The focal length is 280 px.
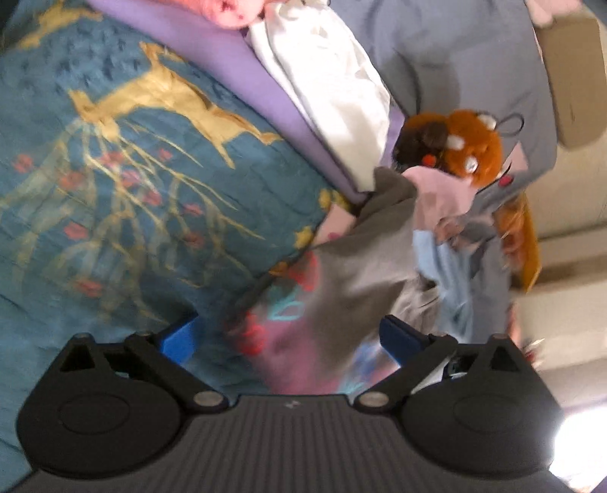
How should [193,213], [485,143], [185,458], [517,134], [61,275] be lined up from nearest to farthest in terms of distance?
[185,458] < [61,275] < [193,213] < [485,143] < [517,134]

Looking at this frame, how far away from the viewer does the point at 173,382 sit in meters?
0.07

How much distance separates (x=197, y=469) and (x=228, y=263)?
0.14 meters

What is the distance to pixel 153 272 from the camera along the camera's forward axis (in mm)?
137

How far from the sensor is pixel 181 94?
0.529 ft

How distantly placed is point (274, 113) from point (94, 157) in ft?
0.46

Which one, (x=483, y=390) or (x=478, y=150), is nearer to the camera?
(x=483, y=390)

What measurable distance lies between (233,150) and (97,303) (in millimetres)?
134

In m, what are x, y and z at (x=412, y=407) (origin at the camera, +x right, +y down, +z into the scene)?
(0.028, 0.036, 0.053)

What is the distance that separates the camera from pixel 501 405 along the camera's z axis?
0.04 metres

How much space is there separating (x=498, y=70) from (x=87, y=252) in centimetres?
69.5

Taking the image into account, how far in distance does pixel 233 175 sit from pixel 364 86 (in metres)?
0.18

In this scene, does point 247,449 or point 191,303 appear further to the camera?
point 191,303

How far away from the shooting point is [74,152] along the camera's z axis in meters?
0.11

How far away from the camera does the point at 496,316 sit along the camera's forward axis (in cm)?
51.8

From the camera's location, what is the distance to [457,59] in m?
0.38

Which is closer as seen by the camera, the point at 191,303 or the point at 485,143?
the point at 191,303

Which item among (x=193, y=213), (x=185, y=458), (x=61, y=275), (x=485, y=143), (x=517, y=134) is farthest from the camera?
(x=517, y=134)

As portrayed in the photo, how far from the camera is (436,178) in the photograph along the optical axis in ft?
1.42

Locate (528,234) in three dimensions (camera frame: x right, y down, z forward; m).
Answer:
(0.702, -0.043, 0.611)

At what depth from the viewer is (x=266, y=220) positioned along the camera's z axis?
0.663ft

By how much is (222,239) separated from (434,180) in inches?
16.08

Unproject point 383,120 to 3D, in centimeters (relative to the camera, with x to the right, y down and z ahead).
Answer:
(11.1, -15.4, 30.1)
